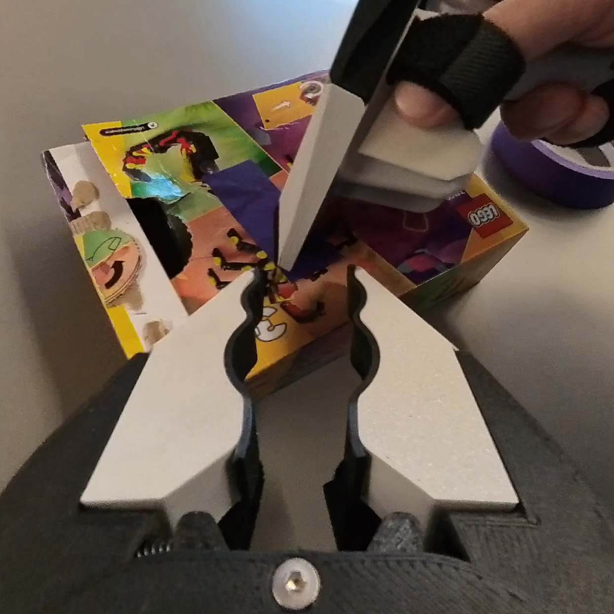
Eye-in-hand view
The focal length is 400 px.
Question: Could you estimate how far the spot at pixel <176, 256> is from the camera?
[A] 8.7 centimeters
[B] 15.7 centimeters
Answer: B

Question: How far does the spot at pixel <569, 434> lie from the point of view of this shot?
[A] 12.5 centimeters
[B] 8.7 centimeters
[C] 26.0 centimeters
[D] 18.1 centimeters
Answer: D

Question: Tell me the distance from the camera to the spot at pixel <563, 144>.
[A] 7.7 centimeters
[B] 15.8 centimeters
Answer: B

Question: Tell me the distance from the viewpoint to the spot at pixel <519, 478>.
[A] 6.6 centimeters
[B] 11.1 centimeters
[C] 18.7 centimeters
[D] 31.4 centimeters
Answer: A

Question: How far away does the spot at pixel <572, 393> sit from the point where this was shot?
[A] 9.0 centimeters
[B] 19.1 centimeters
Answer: B

